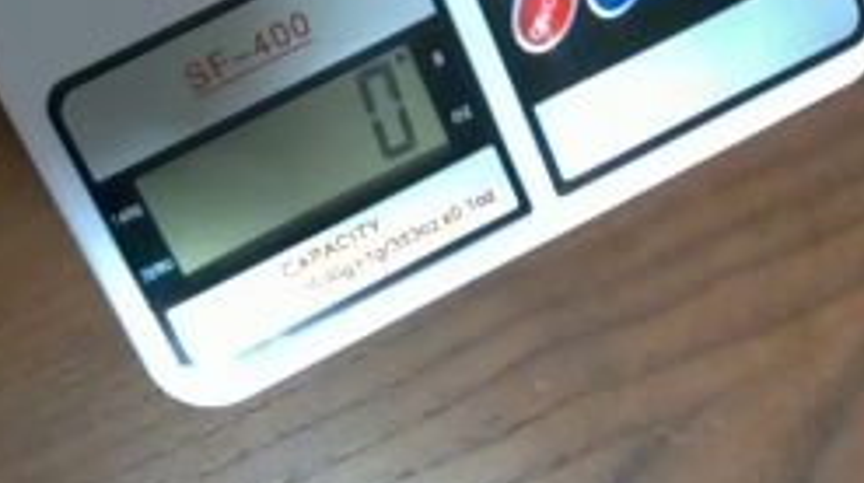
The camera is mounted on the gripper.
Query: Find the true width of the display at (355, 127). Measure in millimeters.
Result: 18 millimeters
